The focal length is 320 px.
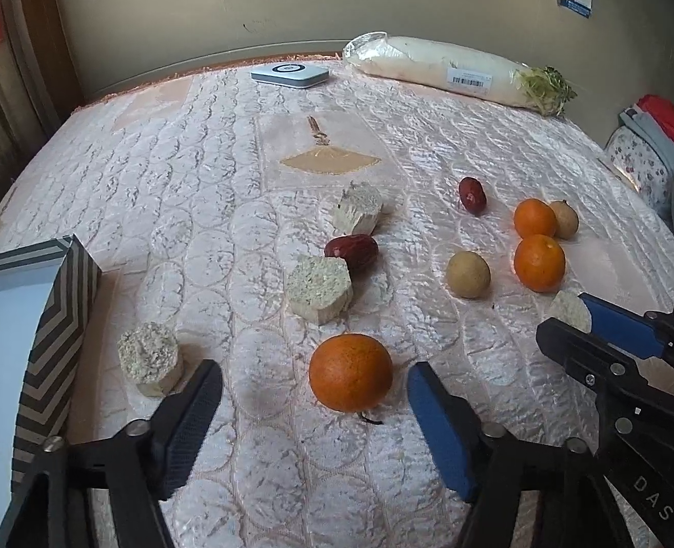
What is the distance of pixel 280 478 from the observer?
10.5 cm

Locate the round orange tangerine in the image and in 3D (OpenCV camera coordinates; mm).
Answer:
[350, 373], at (5, 35, 108)

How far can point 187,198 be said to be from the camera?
0.667 ft

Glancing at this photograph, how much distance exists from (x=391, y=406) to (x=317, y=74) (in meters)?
0.372

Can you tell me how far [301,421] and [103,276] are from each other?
0.150m

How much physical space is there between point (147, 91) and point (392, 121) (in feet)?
1.260

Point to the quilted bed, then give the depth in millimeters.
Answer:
(216,201), 202 millimeters

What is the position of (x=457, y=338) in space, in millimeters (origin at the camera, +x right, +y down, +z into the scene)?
(60, 31, 147)

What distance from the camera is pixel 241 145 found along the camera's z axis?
0.816ft

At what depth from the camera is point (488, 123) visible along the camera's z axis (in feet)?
1.009

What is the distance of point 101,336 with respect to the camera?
0.135 metres

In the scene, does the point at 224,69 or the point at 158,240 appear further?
the point at 224,69

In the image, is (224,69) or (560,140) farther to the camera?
(224,69)

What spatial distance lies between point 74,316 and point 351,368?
0.147 metres

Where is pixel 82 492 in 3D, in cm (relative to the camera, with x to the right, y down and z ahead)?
(-6.7, 5.8, 4.7)

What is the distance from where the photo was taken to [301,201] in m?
0.203

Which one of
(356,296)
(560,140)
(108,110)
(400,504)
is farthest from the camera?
(108,110)

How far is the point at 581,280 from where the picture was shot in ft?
0.570

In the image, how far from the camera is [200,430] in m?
0.084
